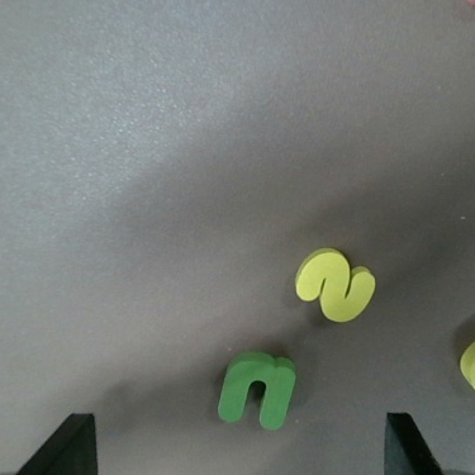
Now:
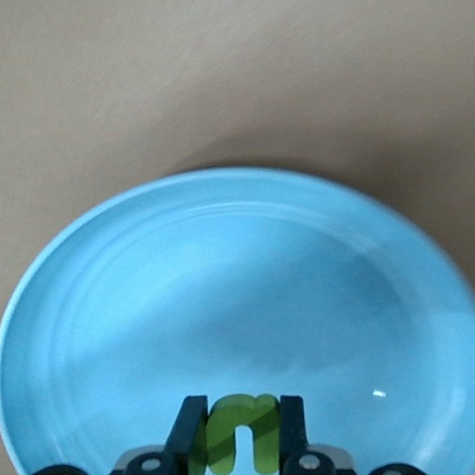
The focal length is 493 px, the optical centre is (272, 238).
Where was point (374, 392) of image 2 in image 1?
out of view
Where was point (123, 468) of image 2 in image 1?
on the gripper
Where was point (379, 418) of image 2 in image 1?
out of view
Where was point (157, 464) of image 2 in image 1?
on the gripper
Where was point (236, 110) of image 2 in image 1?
out of view
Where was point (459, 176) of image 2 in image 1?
out of view
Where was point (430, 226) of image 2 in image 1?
out of view
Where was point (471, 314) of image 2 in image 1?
out of view
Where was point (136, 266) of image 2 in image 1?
out of view
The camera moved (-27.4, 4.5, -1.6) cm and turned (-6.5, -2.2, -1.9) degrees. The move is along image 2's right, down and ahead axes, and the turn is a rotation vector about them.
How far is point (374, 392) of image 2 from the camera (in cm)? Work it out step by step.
In image 1: out of view, so can't triangulate
Depth by eye ≈ 20.8 cm
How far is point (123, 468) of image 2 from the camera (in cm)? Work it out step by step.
In image 1: it moves with the camera, so can't triangulate
Depth by eye ≈ 12.2 cm
